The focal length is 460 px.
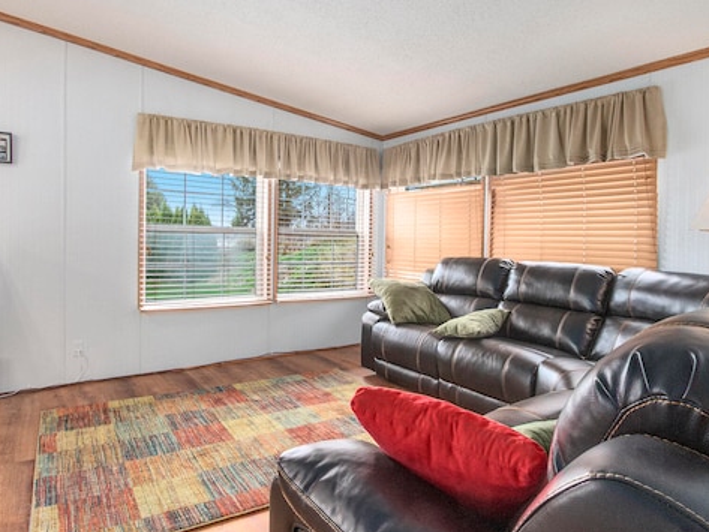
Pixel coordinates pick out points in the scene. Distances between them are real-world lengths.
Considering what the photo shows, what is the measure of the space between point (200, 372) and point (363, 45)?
2866 millimetres

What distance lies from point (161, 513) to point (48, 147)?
2.70m

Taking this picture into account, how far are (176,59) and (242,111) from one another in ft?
2.50

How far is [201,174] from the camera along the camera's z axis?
12.7ft

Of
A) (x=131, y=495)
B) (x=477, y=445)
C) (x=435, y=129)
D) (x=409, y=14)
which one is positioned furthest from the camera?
(x=435, y=129)

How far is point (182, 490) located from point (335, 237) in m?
3.15

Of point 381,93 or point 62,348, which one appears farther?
point 381,93

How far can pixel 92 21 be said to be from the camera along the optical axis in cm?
293

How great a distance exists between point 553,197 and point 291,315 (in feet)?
8.24

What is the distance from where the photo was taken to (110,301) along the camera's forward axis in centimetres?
347

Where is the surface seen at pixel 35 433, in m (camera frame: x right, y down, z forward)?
(-1.86, 0.98, 2.52)

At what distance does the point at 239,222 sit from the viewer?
413 centimetres

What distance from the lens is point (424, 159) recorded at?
15.1ft

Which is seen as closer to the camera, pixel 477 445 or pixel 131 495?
pixel 477 445

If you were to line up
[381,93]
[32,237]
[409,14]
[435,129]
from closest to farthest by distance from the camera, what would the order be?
[409,14], [32,237], [381,93], [435,129]

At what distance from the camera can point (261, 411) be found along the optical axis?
3.03 meters

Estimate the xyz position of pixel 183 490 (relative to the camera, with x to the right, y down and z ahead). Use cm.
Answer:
(-80, 104, 209)

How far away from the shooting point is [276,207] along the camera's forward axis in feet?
14.1

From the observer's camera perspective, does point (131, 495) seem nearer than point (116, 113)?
Yes

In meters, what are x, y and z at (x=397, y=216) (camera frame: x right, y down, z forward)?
(0.45, -0.54, 5.02)

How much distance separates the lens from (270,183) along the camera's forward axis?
4.26 meters

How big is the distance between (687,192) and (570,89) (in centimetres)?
107

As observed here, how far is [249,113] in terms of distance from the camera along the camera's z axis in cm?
410
